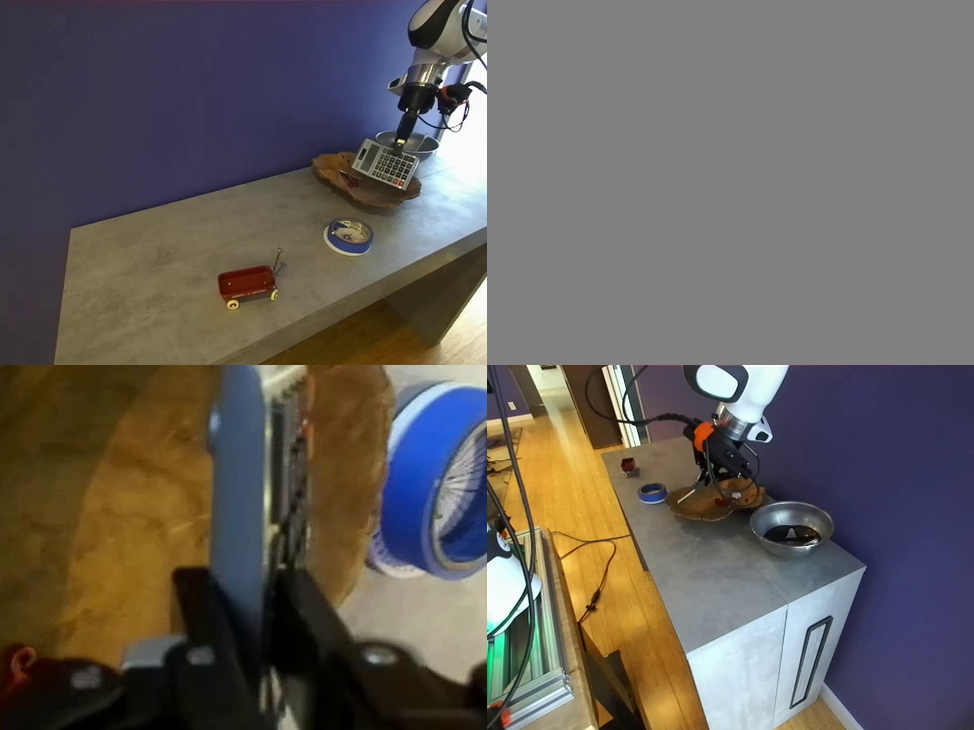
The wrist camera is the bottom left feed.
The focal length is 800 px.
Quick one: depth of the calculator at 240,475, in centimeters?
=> 15.2 cm
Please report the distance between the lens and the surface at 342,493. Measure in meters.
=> 0.327 m
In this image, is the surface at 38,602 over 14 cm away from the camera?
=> yes
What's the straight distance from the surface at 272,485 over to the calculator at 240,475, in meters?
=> 0.006 m
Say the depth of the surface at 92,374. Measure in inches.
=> 9.6 in
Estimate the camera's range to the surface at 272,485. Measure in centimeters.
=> 15.2 cm
